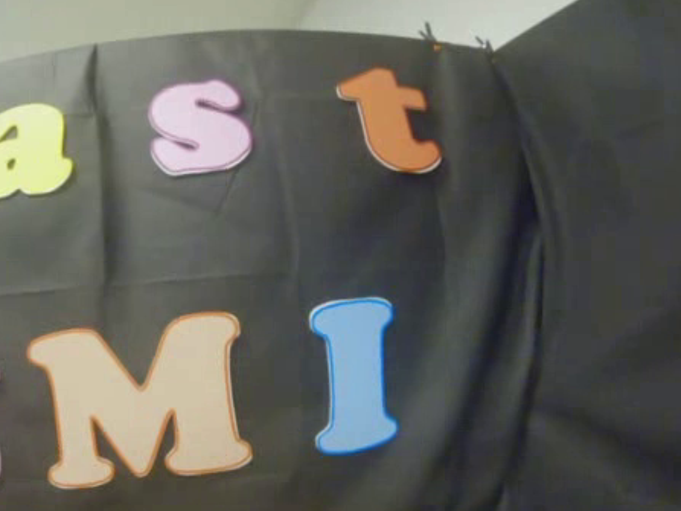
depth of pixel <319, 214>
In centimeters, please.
97.7 centimeters

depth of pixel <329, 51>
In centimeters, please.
116.3 centimeters

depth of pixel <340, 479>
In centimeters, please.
82.9 centimeters

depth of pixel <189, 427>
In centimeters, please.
76.7 centimeters

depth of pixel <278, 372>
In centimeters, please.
85.0 centimeters

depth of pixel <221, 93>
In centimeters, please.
101.0 centimeters

